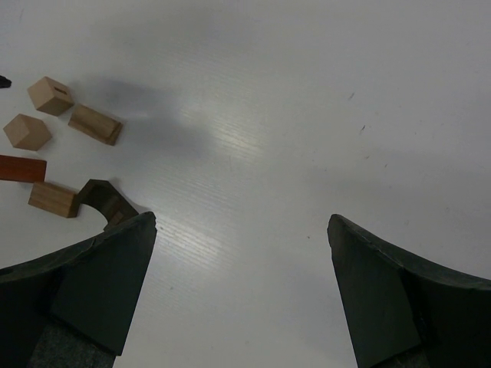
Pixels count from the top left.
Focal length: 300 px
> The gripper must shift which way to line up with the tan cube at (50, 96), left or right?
Left, judging by the image.
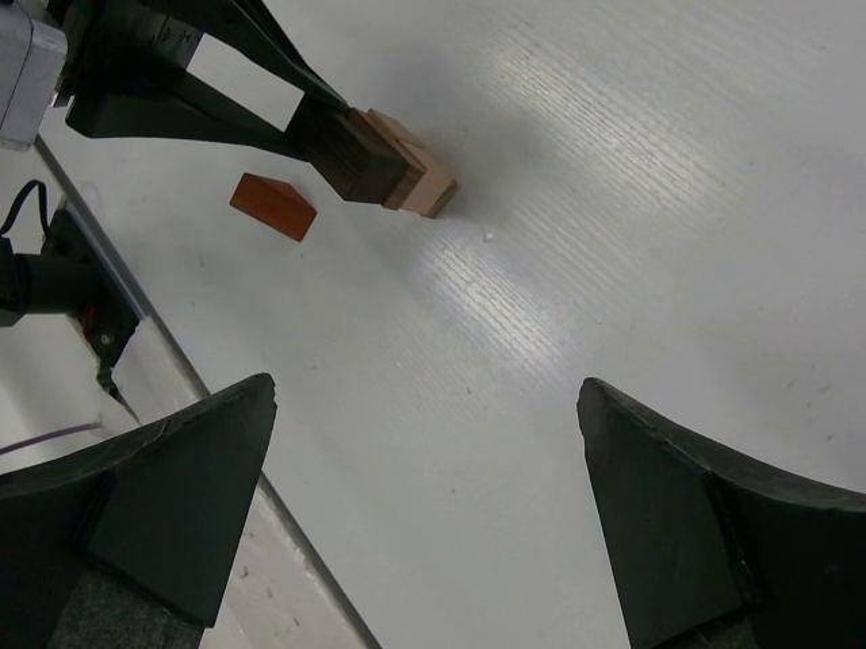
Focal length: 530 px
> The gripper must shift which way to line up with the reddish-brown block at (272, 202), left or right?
Left, judging by the image.
